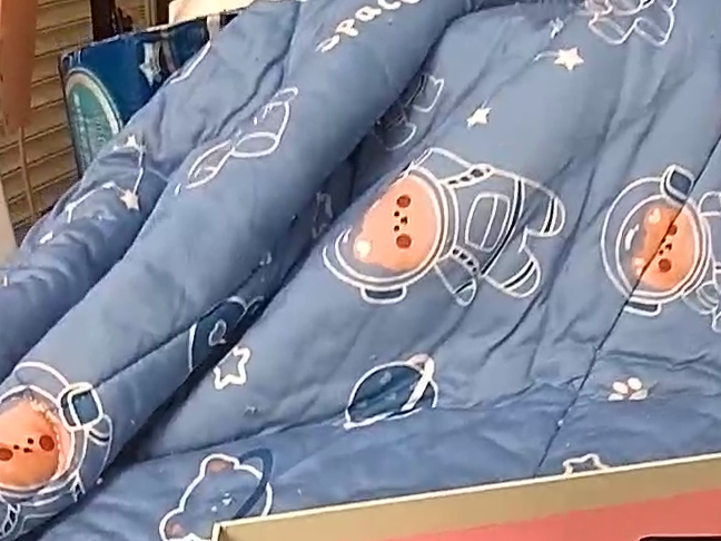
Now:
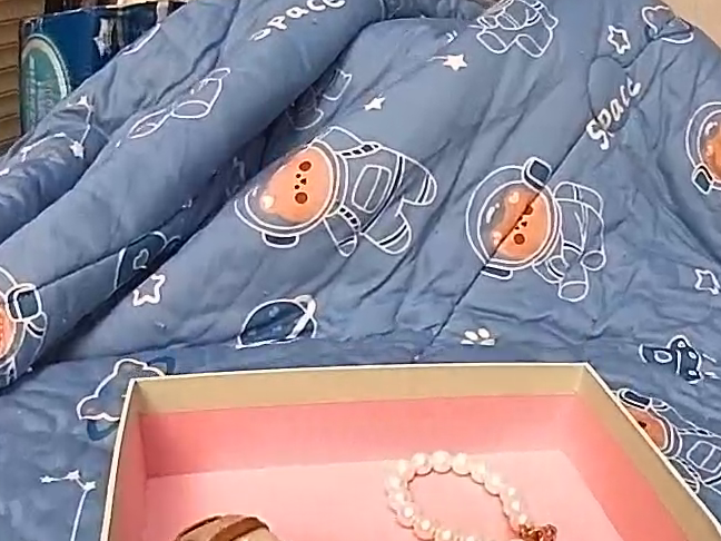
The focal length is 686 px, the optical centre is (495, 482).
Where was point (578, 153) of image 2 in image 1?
[720, 156]
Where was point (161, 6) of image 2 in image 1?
[213, 20]
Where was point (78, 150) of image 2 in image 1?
[131, 201]
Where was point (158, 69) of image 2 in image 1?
[214, 95]
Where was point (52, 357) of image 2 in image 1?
[125, 460]
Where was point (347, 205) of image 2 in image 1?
[461, 245]
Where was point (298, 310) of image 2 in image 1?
[414, 373]
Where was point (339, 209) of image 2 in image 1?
[452, 251]
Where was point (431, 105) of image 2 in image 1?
[547, 114]
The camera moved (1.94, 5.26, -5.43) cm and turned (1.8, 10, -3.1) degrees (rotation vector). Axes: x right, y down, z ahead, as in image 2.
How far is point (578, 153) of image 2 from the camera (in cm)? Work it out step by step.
In image 1: (720, 156)
Lens distortion: too large to triangulate
Depth ~ 41.5 cm
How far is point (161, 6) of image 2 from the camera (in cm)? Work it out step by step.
In image 1: (213, 20)
Lens distortion: too large to triangulate
Depth ~ 42.4 cm
